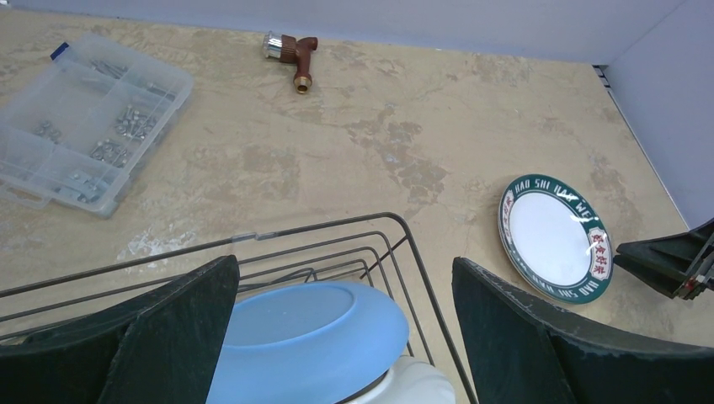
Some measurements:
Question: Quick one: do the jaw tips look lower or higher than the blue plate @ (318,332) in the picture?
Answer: higher

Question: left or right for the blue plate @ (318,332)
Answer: left

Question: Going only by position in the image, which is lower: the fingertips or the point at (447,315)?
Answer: the point at (447,315)

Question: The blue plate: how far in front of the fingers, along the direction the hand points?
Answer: 0.020 m

